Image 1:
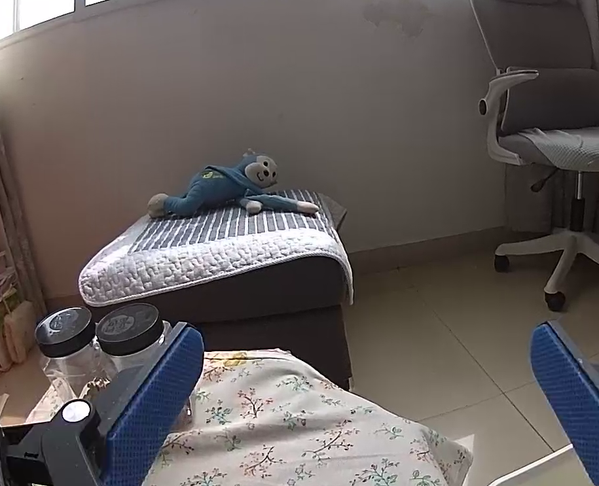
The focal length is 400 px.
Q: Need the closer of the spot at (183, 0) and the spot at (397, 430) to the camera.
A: the spot at (397, 430)
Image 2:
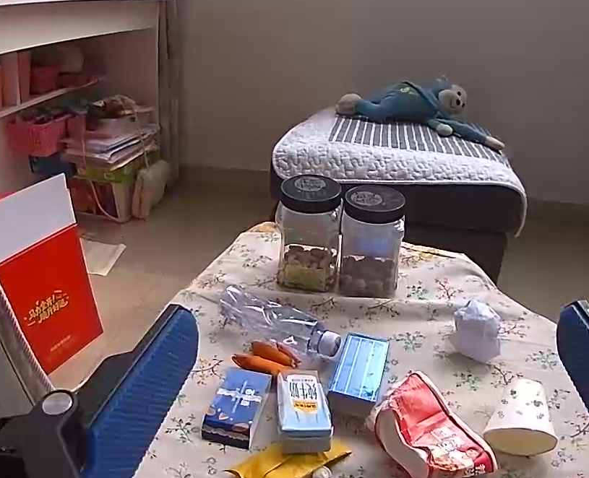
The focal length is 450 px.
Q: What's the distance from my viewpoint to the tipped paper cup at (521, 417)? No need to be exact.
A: about 412mm
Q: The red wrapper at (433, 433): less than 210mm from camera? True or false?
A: false
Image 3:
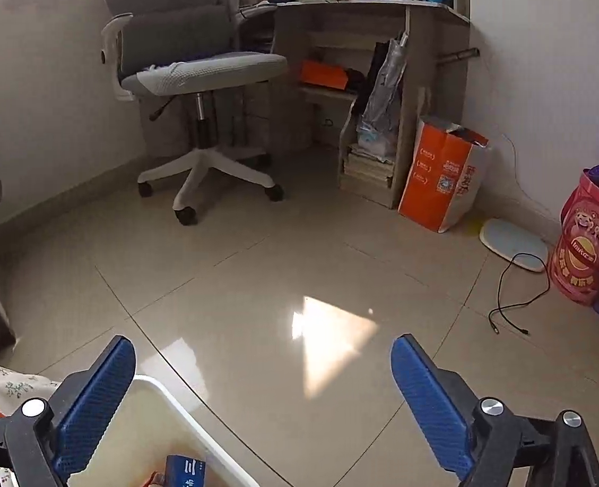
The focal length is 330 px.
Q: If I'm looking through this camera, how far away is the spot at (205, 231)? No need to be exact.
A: about 992mm
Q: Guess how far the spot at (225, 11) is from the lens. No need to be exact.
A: about 1039mm
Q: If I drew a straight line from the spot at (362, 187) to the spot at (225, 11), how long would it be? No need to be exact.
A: about 888mm
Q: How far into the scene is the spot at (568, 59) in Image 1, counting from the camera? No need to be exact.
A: about 1085mm
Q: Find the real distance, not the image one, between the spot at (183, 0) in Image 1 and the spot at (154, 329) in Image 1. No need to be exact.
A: about 1131mm
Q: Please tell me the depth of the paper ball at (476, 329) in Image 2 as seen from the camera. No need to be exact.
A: about 548mm
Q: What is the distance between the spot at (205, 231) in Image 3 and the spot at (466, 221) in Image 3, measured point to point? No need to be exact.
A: about 907mm
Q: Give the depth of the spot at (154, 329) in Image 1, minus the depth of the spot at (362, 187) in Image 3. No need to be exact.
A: -703mm
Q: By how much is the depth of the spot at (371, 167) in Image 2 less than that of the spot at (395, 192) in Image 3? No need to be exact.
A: 159mm
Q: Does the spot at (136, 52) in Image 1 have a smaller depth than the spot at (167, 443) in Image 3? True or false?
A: false
